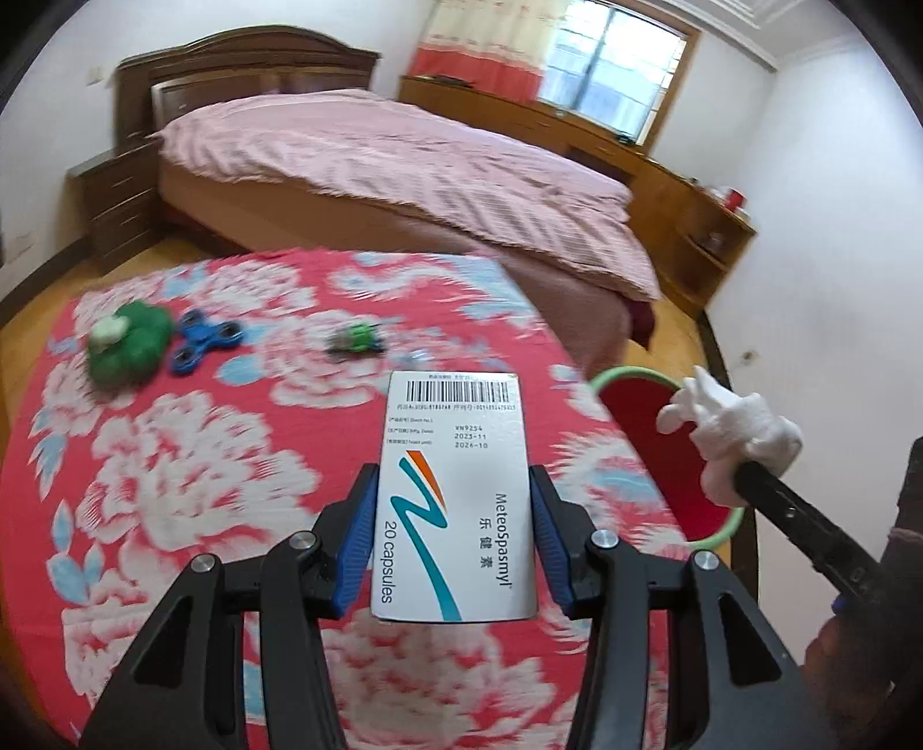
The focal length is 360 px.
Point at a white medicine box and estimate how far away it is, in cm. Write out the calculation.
Position in the image: (455, 491)
Opposite edges: (377, 496), (529, 498)
Span in pixels = √((529 - 377)² + (498 - 496)²) = 152 px
Physical span ≈ 4.7 cm
Distance = focal length × physical span / span in pixels = 360 × 4.7 / 152 = 11.1 cm
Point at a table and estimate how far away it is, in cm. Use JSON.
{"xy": [172, 461], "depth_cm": 17.4}
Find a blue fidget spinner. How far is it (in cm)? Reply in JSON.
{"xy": [208, 341], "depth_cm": 23.7}
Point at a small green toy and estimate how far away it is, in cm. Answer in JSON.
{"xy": [358, 341], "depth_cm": 27.3}
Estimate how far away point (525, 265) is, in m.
0.736
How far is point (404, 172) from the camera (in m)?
0.807
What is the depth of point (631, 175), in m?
2.281
